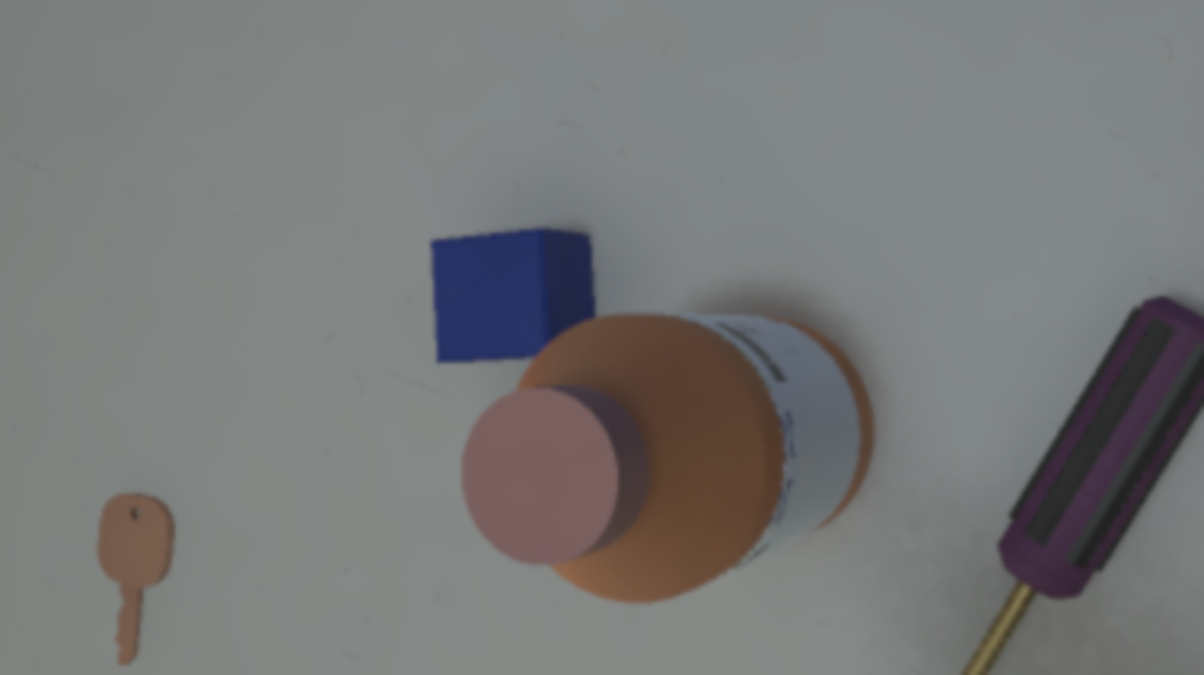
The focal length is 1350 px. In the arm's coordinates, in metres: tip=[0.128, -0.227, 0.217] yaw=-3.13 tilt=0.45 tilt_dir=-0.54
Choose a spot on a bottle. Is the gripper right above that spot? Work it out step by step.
Bottle: at (667, 450)
Spot straight below the gripper: (1082, 570)
Offset right in the image ≈ -0.062 m
Offset up in the image ≈ 0.031 m
Image right, in the arm's axes = (cos(yaw), sin(yaw)) = (cos(-3.13), sin(-3.13)) = (-1.000, -0.012)
Image up, in the arm's axes = (-sin(yaw), cos(yaw)) = (0.012, -1.000)
Move = offset right * image right + offset up * image up = -0.062 * (-1.000, -0.012) + 0.031 * (0.012, -1.000) = (0.062, -0.030) m
Goal = tip + move = (0.128, -0.227) + (0.062, -0.030) = (0.190, -0.257) m
Length of the move = sqrt(0.062^2 + (-0.030)^2) = 0.069 m
Lined up (within 0.02 m)? 0.069 >= 0.02, so no
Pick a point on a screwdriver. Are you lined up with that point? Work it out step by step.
Screwdriver: at (1087, 488)
Spot straight below the gripper: (1082, 570)
Offset right in the image ≈ 0.002 m
Offset up in the image ≈ 0.018 m
Image right, in the arm's axes = (cos(yaw), sin(yaw)) = (cos(-3.13), sin(-3.13)) = (-1.000, -0.012)
Image up, in the arm's axes = (-sin(yaw), cos(yaw)) = (0.012, -1.000)
Move = offset right * image right + offset up * image up = 0.002 * (-1.000, -0.012) + 0.018 * (0.012, -1.000) = (-0.002, -0.018) m
Goal = tip + move = (0.128, -0.227) + (-0.002, -0.018) = (0.126, -0.245) m
Length of the move = sqrt((-0.002)^2 + (-0.018)^2) = 0.018 m
Lined up (within 0.02 m)? 0.018 < 0.02, so yes
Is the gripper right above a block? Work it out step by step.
Block: at (508, 291)
Spot straight below the gripper: (1082, 570)
Offset right in the image ≈ -0.135 m
Offset up in the image ≈ 0.062 m
Image right, in the arm's axes = (cos(yaw), sin(yaw)) = (cos(-3.13), sin(-3.13)) = (-1.000, -0.012)
Image up, in the arm's axes = (-sin(yaw), cos(yaw)) = (0.012, -1.000)
Move = offset right * image right + offset up * image up = -0.135 * (-1.000, -0.012) + 0.062 * (0.012, -1.000) = (0.136, -0.060) m
Goal = tip + move = (0.128, -0.227) + (0.136, -0.060) = (0.264, -0.287) m
Length of the move = sqrt(0.136^2 + (-0.060)^2) = 0.149 m
Lined up (within 0.02 m)? 0.149 >= 0.02, so no
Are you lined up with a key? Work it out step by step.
Key: at (135, 558)
Spot straight below the gripper: (1082, 570)
Offset right in the image ≈ -0.280 m
Offset up in the image ≈ -0.019 m
Image right, in the arm's axes = (cos(yaw), sin(yaw)) = (cos(-3.13), sin(-3.13)) = (-1.000, -0.012)
Image up, in the arm's axes = (-sin(yaw), cos(yaw)) = (0.012, -1.000)
Move = offset right * image right + offset up * image up = -0.280 * (-1.000, -0.012) + (-0.019) * (0.012, -1.000) = (0.280, 0.022) m
Goal = tip + move = (0.128, -0.227) + (0.280, 0.022) = (0.408, -0.205) m
Length of the move = sqrt(0.280^2 + 0.022^2) = 0.281 m
Lined up (within 0.02 m)? 0.281 >= 0.02, so no
